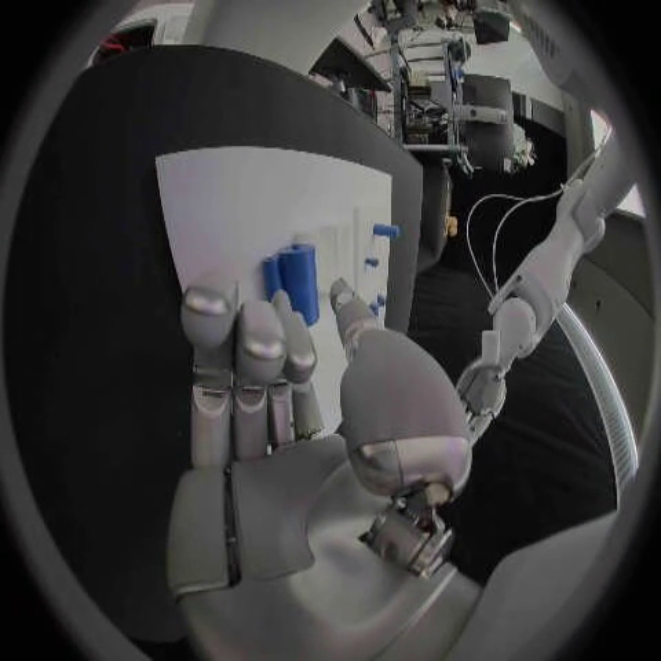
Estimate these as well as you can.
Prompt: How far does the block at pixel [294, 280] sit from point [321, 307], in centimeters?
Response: Looks like 8.3cm.

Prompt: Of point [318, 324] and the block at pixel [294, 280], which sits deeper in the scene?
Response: Point [318, 324] is farther.

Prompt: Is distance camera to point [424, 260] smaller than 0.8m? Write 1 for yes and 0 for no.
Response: 0

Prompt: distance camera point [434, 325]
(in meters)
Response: The camera is 1.489m from point [434, 325].

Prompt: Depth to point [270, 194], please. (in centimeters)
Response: Approximately 13.7cm.

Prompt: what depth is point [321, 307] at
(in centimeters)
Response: Maybe 22.9cm.

